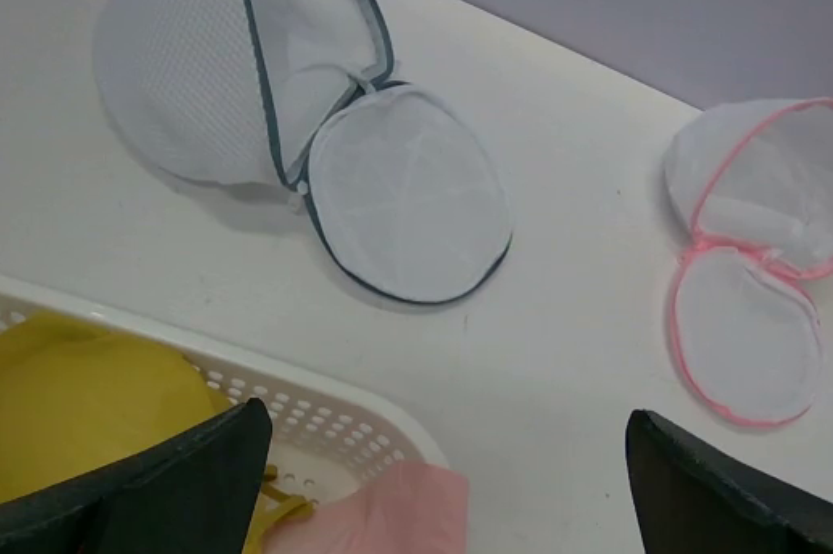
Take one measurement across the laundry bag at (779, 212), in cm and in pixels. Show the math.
Physical size ≈ 26.0 cm
Edges: (777, 100), (785, 422)
Size in pixels = √((785 − 777)² + (422 − 100)²) = 322 px
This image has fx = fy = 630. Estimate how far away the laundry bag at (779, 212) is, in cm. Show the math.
Distance from the camera = focal length × physical size / size in pixels = 630 × 26.0 / 322 = 50.9 cm
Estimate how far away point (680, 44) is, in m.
0.583
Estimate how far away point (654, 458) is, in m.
0.128
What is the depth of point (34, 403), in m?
0.284
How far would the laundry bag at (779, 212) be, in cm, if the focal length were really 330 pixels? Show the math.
Distance from the camera = focal length × physical size / size in pixels = 330 × 26.0 / 322 = 26.6 cm
